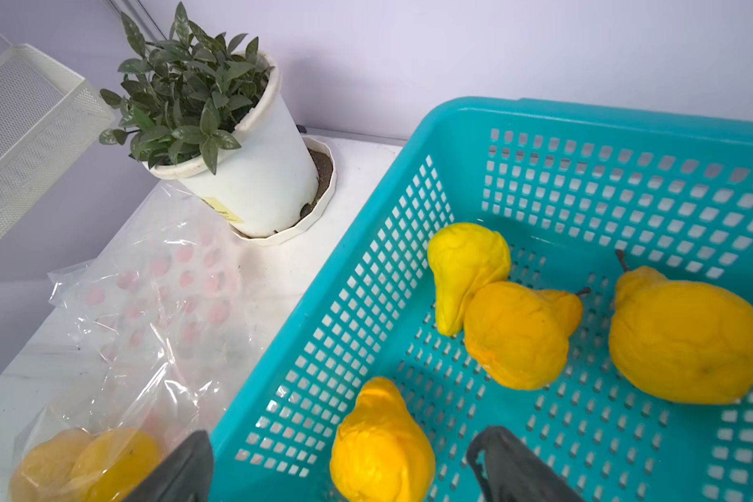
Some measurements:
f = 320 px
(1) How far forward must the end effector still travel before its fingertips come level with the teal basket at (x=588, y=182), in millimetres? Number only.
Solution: 175
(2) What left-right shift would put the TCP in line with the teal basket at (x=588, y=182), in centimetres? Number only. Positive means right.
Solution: 17.6
